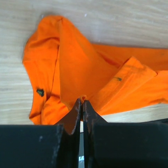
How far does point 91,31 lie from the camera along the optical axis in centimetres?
28.5

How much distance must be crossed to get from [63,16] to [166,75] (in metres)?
0.348

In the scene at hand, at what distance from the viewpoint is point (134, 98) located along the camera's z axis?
0.416 metres

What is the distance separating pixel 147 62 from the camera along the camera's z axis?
35.2cm

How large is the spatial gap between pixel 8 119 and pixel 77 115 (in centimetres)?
27.9

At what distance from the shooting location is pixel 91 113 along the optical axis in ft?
0.327

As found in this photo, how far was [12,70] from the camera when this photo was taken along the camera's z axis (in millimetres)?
268

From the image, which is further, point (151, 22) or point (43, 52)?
point (151, 22)

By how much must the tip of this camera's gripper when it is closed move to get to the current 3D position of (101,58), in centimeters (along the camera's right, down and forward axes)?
(3.8, -7.4, 15.1)

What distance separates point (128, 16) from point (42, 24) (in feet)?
0.599

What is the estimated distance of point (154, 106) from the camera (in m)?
0.476

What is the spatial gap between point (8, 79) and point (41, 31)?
11.5 centimetres

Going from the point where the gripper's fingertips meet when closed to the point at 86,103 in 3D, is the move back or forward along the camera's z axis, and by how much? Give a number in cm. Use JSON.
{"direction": "back", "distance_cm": 2.2}

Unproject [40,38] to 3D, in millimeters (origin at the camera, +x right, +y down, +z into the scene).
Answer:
(-78, -82, 250)

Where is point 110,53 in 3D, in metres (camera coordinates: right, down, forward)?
(0.061, -0.068, 0.312)

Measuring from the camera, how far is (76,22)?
26.7 centimetres

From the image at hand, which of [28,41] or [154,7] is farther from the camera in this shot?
[154,7]

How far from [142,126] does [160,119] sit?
1.913ft

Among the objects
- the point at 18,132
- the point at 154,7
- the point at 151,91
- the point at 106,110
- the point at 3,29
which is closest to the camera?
the point at 18,132

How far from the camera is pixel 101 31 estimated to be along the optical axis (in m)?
0.291

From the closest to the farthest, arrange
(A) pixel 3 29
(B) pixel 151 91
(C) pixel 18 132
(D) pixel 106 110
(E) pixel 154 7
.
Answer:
1. (C) pixel 18 132
2. (A) pixel 3 29
3. (E) pixel 154 7
4. (D) pixel 106 110
5. (B) pixel 151 91

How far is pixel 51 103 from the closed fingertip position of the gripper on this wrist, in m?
0.180

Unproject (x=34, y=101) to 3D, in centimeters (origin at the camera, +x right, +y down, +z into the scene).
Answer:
(-11.2, 4.1, 31.0)

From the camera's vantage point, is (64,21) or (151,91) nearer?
(64,21)

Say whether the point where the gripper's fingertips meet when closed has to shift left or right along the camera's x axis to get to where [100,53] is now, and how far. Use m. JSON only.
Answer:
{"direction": "right", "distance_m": 0.037}

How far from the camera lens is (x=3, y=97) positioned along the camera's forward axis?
0.286 m

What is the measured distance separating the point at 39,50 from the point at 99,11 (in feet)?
0.464
